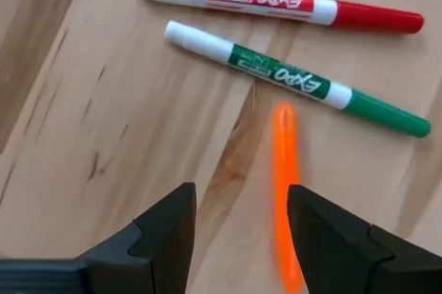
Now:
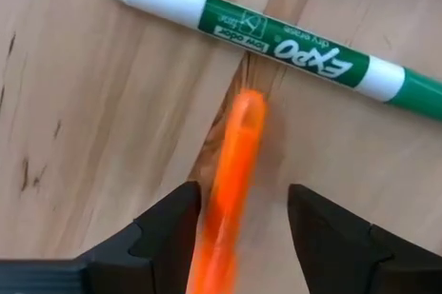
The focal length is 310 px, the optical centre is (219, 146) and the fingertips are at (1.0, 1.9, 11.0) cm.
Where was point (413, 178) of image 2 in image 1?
[368, 168]
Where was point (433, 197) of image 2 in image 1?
[384, 184]
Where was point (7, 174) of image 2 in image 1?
[79, 166]
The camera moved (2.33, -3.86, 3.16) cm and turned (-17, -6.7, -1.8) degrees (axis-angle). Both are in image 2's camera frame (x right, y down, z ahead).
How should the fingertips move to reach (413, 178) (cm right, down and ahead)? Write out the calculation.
In image 1: (368, 168)
Lens distortion: small
Corrected for the turn = (368, 168) rotated by (17, 6.7, 1.8) degrees = (420, 79)
Disparity in y = 79 − 178 = -99 px
Pixels from centre = 79 − 146 = -67 px
Depth = (focal length × move down − pixels from centre × move ahead) / disparity = (310 × (-3.86) − (-67) × 3.16) / (-99) = (-1196.6 − (-211.72)) / (-99) = -984.88 / (-99) = 9.9 cm
Right of the camera = (x − centre x) × depth / focal length = (413 − 219) × 9.9 / 310 = 6.2 cm
Down from the camera = (y − centre y) × depth / focal length = (178 − 146) × 9.9 / 310 = 1.0 cm
Offset = (right, down, depth) − fingertips = (6.2, 1.0, 9.9) − (1.0, 1.9, 11.0) = (5.2, -0.9, -1.1) cm
Between the fingers? no
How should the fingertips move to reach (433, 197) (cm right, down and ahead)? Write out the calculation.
In image 1: (384, 184)
Lens distortion: small
Corrected for the turn = (384, 184) rotated by (17, 6.7, 1.8) degrees = (435, 97)
Disparity in y = 97 − 197 = -100 px
Pixels from centre = 97 − 146 = -49 px
Depth = (focal length × move down − pixels from centre × move ahead) / disparity = (310 × (-3.86) − (-49) × 3.16) / (-100) = (-1196.6 − (-154.84)) / (-100) = -1041.76 / (-100) = 10.4 cm
Right of the camera = (x − centre x) × depth / focal length = (433 − 219) × 10.4 / 310 = 7.2 cm
Down from the camera = (y − centre y) × depth / focal length = (197 − 146) × 10.4 / 310 = 1.7 cm
Offset = (right, down, depth) − fingertips = (7.2, 1.7, 10.4) − (1.0, 1.9, 11.0) = (6.2, -0.2, -0.6) cm
Between the fingers? no
